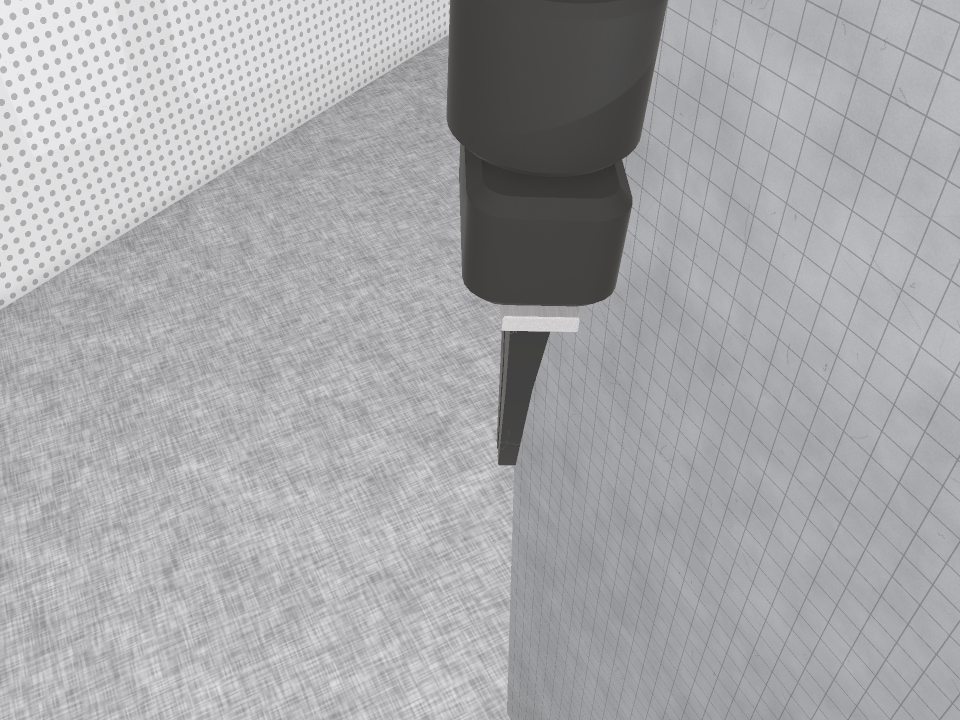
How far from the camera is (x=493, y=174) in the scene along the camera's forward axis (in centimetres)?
25.8

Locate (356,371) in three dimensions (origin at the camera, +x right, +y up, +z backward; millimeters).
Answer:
(-264, -25, -1932)

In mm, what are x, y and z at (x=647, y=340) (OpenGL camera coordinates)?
(117, 14, -630)

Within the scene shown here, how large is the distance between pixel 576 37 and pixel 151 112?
7.281ft

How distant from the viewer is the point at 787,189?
0.45 meters

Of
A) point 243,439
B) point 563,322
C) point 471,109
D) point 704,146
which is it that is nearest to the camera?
point 471,109

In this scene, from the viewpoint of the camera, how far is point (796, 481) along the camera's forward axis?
1.731 feet

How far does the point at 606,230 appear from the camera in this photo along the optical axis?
0.835 ft

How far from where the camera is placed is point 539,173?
0.26m

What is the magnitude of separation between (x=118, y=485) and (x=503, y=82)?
1661mm

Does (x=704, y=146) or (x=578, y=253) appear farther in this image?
(x=704, y=146)

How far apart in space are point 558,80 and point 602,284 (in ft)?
0.21

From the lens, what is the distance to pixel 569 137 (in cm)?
24.7

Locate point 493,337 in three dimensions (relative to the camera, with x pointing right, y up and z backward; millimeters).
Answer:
(30, 50, -2006)

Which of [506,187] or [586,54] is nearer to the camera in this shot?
[586,54]

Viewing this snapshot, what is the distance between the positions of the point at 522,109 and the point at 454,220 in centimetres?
210.5

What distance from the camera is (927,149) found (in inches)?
14.64

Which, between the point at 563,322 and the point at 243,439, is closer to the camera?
the point at 563,322

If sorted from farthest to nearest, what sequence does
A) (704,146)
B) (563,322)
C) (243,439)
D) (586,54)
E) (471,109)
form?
(243,439), (704,146), (563,322), (471,109), (586,54)

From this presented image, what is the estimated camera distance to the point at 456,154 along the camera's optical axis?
2554 mm

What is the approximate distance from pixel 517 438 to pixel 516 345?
0.06 metres

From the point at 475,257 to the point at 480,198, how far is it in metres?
0.02

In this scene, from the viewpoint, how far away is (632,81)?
244 mm
